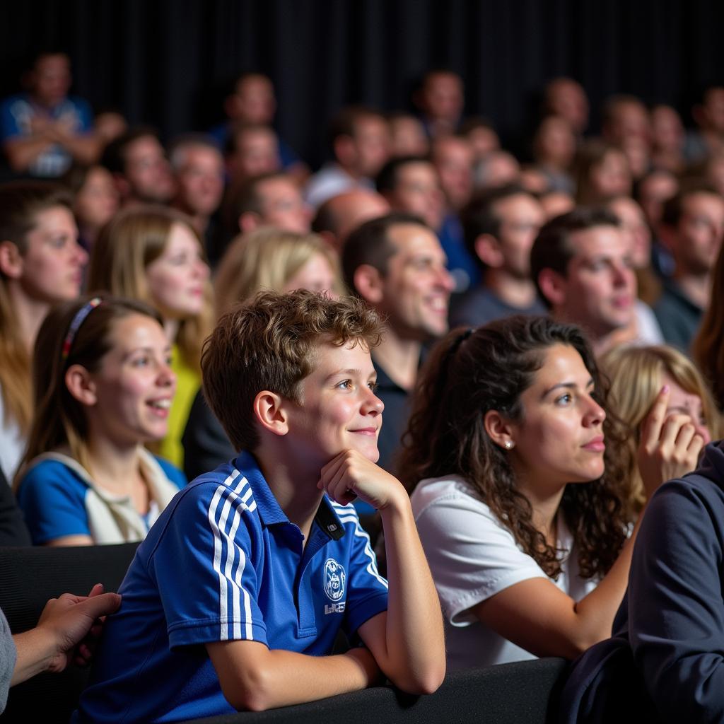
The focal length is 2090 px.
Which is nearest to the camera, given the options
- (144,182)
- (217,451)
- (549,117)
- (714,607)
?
(714,607)

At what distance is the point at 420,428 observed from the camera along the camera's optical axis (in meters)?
4.61

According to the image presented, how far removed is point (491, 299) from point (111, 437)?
4339mm

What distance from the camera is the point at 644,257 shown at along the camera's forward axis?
36.0 feet

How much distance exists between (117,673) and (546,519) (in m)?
1.45

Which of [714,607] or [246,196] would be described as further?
[246,196]

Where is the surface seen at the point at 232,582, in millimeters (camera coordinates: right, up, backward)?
(-185, -314, -2986)

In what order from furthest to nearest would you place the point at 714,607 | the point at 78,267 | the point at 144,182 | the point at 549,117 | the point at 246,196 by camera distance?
1. the point at 549,117
2. the point at 144,182
3. the point at 246,196
4. the point at 78,267
5. the point at 714,607

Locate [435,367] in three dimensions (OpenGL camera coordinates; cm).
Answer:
(16, -1, -462)

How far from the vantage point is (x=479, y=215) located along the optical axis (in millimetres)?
9680

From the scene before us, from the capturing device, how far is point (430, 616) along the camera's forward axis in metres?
3.15

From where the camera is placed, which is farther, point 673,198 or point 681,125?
point 681,125

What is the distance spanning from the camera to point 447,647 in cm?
415

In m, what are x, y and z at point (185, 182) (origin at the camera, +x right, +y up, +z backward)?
(-1.02, 1.04, -12.06)

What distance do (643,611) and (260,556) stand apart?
1.97ft

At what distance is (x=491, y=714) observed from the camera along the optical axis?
314 centimetres

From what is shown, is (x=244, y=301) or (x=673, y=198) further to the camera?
(x=673, y=198)

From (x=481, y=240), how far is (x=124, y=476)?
4646 mm

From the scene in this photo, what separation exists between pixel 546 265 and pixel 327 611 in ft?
14.6

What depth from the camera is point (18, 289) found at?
6832mm

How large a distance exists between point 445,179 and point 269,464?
1012 cm

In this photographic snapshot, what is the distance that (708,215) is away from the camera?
10180 millimetres

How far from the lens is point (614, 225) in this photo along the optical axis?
25.1 feet
